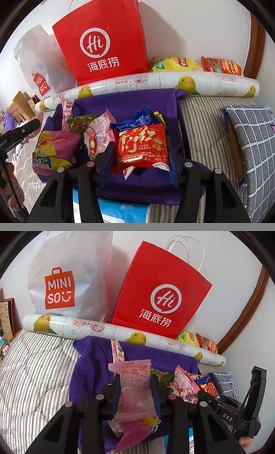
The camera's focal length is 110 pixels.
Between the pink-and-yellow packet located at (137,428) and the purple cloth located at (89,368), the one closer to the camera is the pink-and-yellow packet.
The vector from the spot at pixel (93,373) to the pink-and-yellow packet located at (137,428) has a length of 12.0 centimetres.
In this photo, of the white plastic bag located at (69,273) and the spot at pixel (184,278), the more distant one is the spot at pixel (184,278).
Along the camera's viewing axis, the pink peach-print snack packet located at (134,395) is 10.5 centimetres out.
